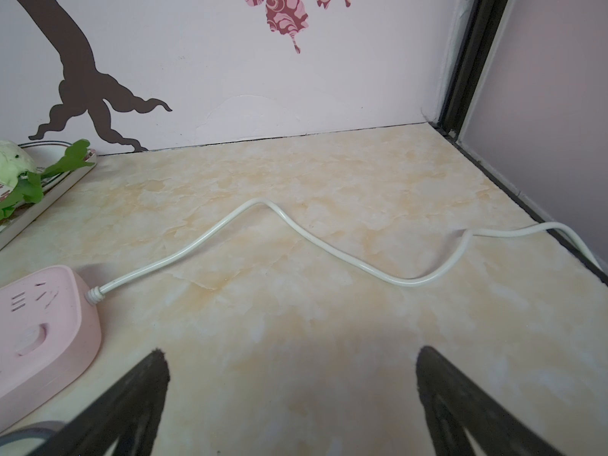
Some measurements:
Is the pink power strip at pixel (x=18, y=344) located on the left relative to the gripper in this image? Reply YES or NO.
YES
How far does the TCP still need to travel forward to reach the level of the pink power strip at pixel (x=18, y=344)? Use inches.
2.0
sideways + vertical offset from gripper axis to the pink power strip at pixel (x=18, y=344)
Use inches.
left: 7.0, then down: 2.1
